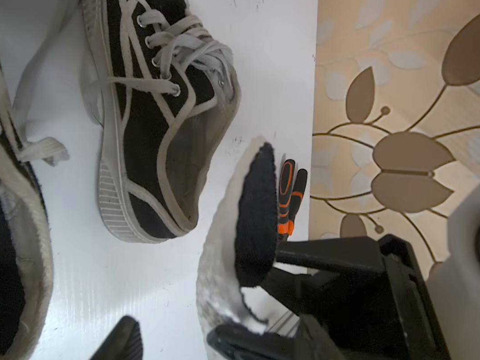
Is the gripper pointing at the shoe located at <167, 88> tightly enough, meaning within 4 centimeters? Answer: No
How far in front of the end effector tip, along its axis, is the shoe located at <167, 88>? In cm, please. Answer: 13.8
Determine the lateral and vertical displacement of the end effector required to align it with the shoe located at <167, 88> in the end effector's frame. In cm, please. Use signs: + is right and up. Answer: [-3.4, 3.8]
